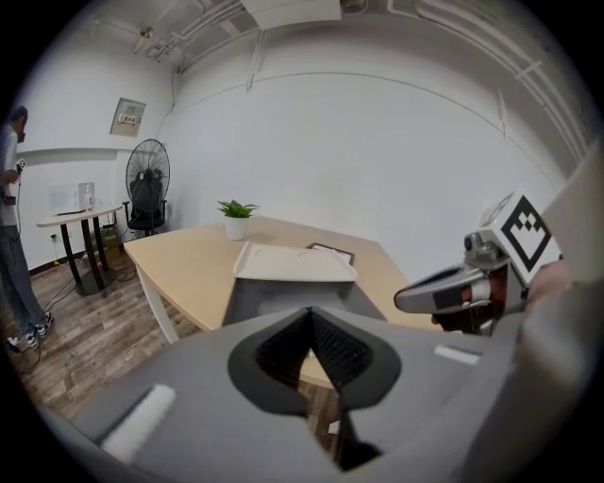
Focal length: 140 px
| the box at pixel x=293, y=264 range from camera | 30.1 cm |
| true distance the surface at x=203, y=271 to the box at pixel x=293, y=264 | 24.1 cm |
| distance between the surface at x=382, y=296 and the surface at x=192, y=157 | 222.8 cm |
